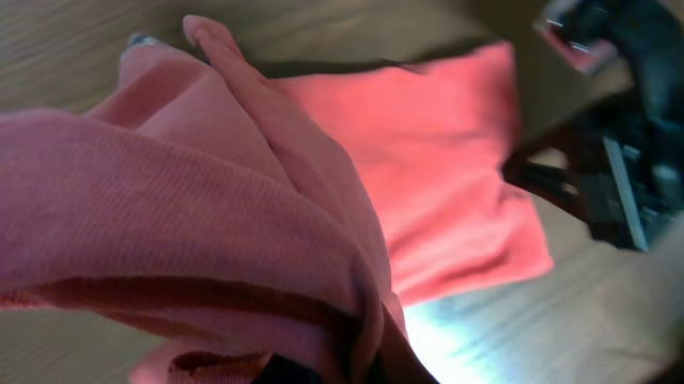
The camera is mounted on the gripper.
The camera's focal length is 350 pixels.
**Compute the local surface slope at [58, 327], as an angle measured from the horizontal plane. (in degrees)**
0

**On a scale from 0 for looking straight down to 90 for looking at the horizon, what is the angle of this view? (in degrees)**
5

